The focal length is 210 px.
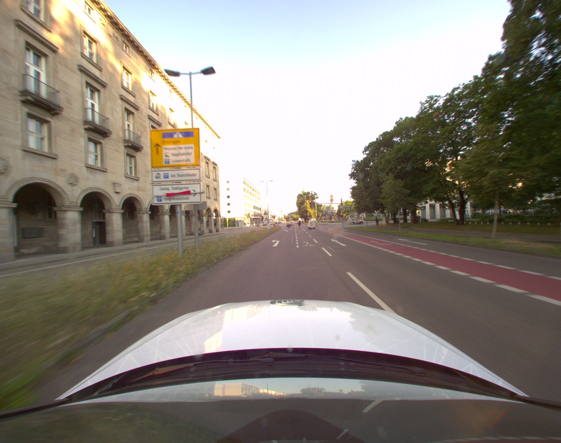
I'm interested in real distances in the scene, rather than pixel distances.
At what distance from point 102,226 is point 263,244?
59.6 feet

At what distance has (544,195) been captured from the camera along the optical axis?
15.4 meters

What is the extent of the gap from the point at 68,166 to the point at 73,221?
3.82m

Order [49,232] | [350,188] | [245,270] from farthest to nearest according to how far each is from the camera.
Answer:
[350,188] → [49,232] → [245,270]

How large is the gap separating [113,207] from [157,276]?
18.2 meters

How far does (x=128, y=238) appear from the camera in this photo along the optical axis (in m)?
24.1

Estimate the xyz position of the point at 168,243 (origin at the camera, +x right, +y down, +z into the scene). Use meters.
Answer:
(-12.36, 2.42, 22.30)

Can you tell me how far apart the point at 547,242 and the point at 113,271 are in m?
18.2

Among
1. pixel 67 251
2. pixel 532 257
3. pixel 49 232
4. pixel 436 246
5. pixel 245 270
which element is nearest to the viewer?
pixel 245 270

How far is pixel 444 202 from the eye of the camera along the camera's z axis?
36.6m

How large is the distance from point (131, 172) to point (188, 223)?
18.1 metres

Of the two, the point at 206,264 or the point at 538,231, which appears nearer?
the point at 206,264

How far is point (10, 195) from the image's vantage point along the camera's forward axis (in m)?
11.7

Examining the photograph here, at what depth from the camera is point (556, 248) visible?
8576mm

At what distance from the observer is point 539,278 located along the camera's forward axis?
5.23 m

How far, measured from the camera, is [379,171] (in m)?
27.0

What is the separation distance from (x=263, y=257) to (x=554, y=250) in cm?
1185

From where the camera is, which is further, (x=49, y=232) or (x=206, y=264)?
(x=49, y=232)

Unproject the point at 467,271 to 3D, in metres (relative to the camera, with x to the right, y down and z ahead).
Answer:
(5.30, 1.46, 6.08)

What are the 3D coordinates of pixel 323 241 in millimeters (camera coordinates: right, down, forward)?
(2937, 1571, 15647)

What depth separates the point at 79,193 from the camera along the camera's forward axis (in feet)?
50.8

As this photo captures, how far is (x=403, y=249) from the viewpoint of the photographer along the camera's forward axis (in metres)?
10.7

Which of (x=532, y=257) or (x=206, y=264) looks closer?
(x=206, y=264)
